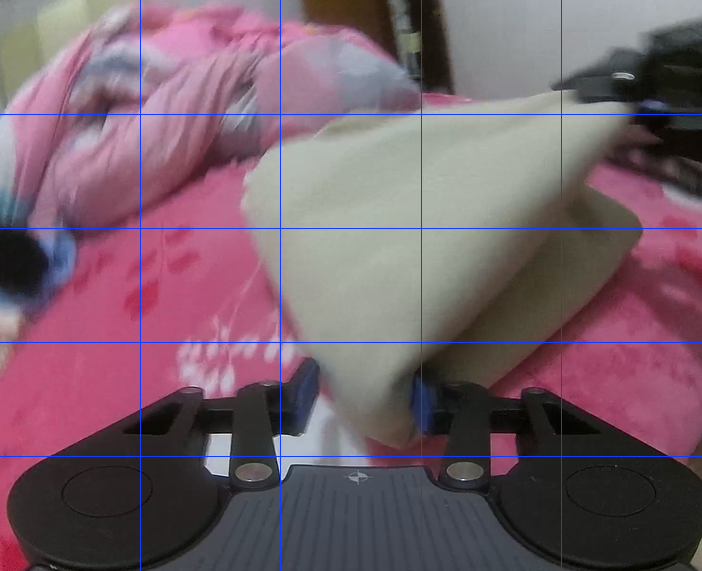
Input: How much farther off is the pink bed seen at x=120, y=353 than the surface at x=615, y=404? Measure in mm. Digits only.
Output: 124
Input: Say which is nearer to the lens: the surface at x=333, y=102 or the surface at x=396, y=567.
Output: surface at x=396, y=567
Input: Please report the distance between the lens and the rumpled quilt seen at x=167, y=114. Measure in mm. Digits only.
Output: 569
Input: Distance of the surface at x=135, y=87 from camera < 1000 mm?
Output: Yes.
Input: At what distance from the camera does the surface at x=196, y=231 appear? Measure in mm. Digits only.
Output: 462
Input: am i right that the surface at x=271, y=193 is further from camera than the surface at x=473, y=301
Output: Yes.
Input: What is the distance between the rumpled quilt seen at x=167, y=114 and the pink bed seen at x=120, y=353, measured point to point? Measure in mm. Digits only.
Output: 512
